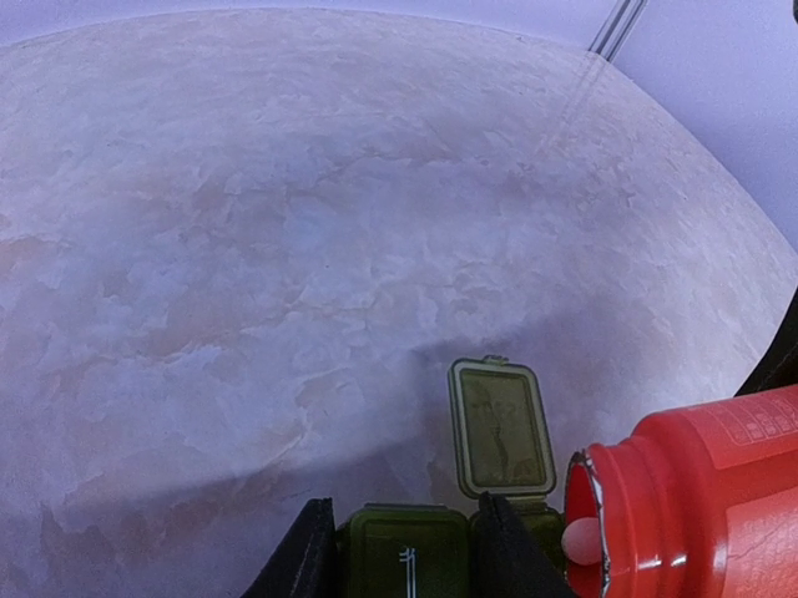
How far is the orange bottle @ x=693, y=497 from the end of the gripper fingers? Answer: Roughly 6.3 cm.
